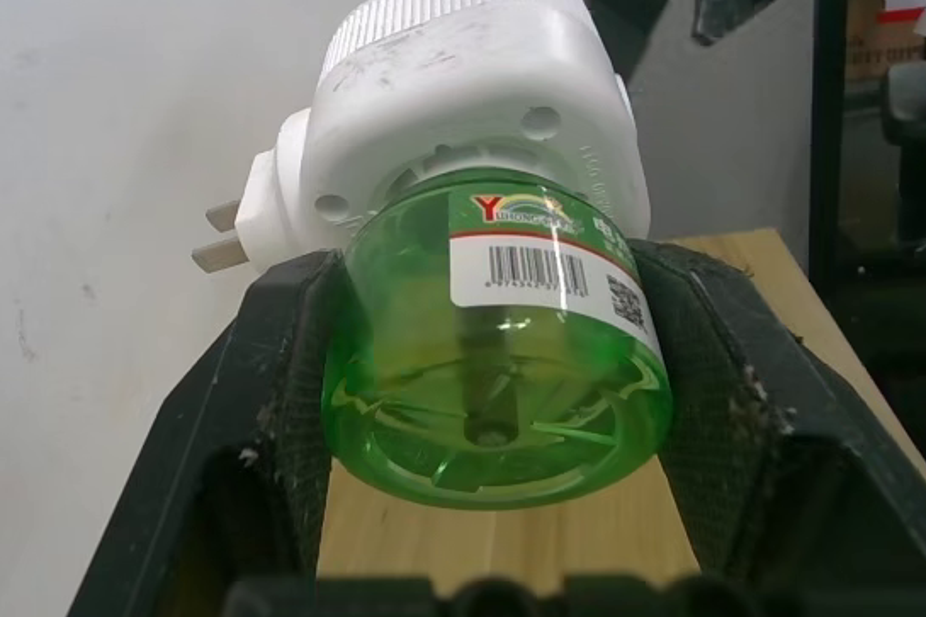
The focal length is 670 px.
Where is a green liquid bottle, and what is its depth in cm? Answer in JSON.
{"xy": [498, 373], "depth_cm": 7.4}
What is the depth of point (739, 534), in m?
0.067
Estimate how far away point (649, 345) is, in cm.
7.7
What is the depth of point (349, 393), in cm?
7.9
